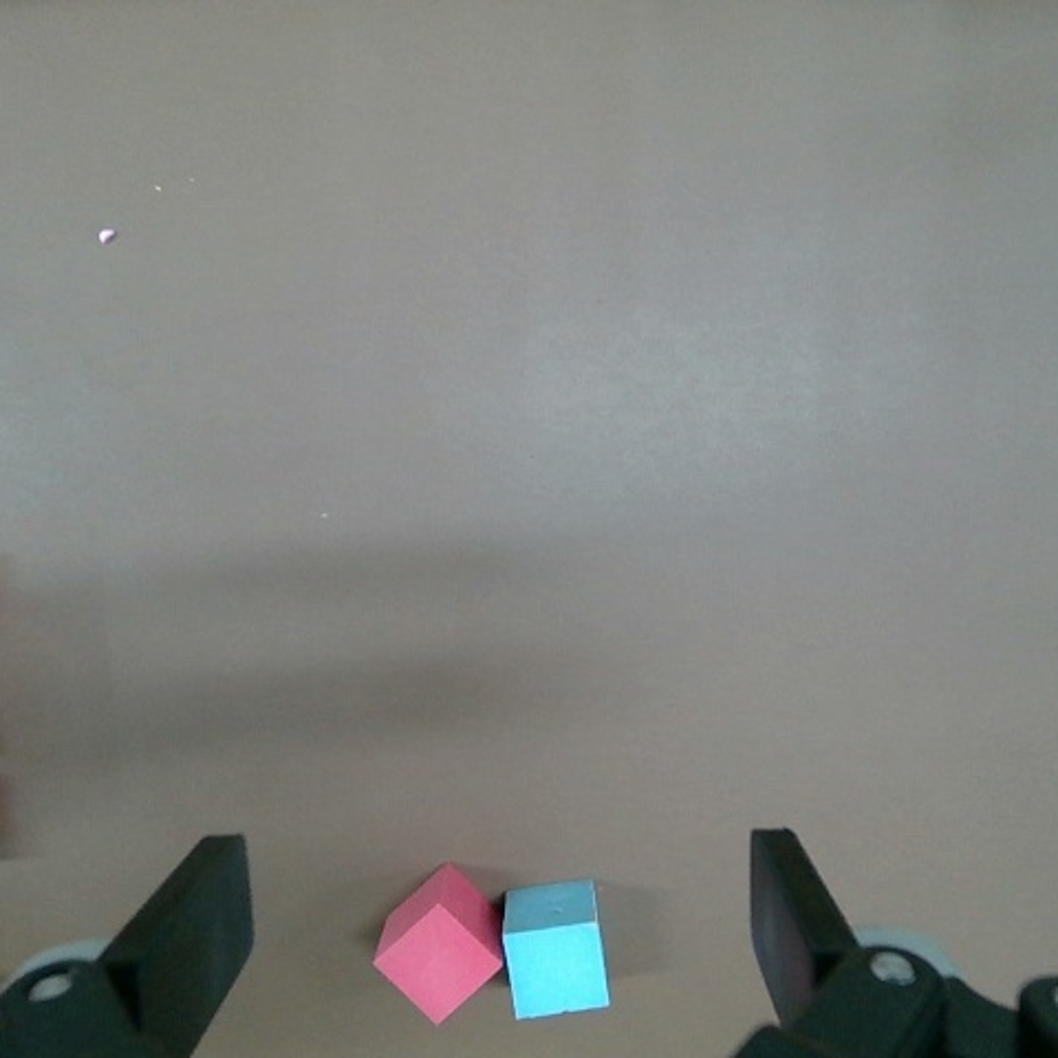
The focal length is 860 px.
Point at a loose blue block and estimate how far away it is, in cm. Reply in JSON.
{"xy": [554, 951], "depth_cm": 54.6}
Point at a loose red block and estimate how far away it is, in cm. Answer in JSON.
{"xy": [437, 942], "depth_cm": 54.1}
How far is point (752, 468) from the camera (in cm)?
57.7
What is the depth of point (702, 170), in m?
0.559
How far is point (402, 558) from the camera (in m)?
0.576
